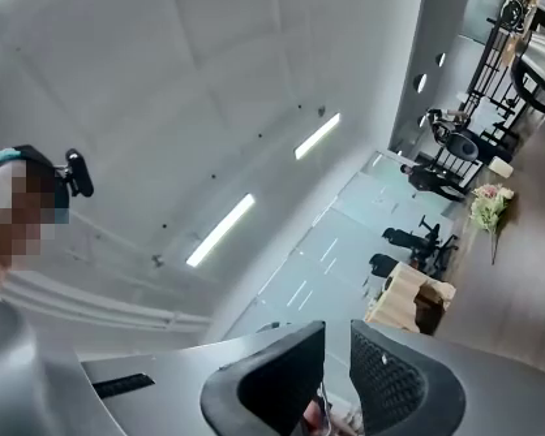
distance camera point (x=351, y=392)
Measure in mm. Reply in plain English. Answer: From where the picture was taken, point (x=351, y=392) is about 2120 millimeters away.
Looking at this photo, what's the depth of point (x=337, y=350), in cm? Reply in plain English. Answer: The z-distance from the camera to point (x=337, y=350) is 248 centimeters.
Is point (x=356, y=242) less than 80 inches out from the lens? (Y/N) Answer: N
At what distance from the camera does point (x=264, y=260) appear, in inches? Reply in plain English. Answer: The camera sees point (x=264, y=260) at a depth of 141 inches.
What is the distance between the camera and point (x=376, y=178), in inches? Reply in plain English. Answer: From where the picture was taken, point (x=376, y=178) is about 149 inches away.
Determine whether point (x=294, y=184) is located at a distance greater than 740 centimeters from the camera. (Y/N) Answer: N
